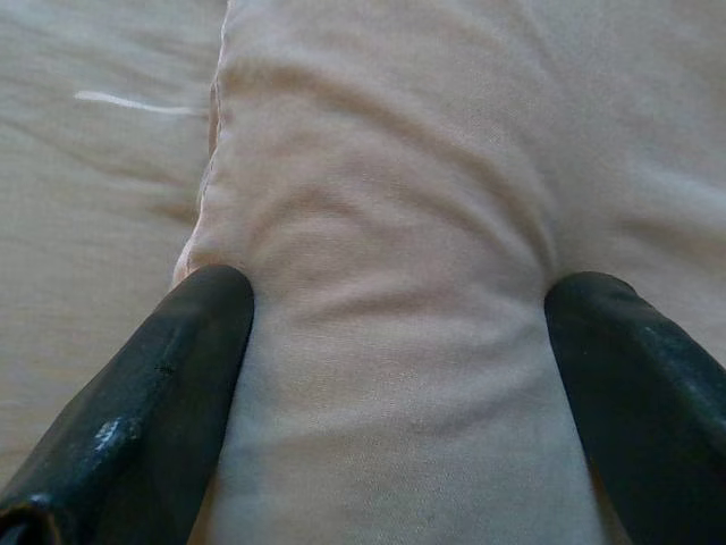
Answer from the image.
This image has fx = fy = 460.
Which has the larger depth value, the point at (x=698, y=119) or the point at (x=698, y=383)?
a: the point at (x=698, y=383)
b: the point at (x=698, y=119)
b: the point at (x=698, y=119)
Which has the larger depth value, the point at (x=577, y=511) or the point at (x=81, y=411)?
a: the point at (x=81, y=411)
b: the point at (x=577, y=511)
b: the point at (x=577, y=511)
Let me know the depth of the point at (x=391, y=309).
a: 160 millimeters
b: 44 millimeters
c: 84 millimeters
c: 84 millimeters
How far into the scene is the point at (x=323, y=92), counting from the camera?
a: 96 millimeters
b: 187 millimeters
a: 96 millimeters
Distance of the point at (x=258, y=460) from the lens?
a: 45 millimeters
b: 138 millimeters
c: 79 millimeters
c: 79 millimeters
